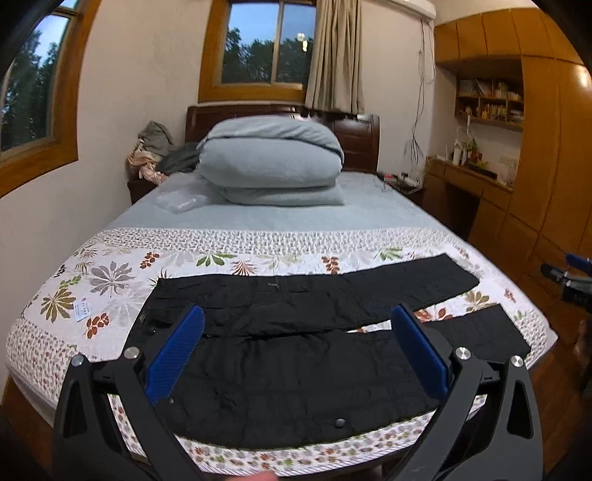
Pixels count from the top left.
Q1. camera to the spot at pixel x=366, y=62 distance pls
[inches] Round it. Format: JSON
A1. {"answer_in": 64}

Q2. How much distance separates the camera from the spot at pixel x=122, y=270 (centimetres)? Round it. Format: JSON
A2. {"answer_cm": 52}

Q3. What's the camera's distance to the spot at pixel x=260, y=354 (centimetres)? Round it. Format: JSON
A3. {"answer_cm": 37}

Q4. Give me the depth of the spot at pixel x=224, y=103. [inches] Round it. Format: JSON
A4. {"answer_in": 69}

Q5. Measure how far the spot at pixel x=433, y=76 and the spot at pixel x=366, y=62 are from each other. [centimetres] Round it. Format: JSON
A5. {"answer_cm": 87}

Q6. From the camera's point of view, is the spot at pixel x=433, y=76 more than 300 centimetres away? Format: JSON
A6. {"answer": false}

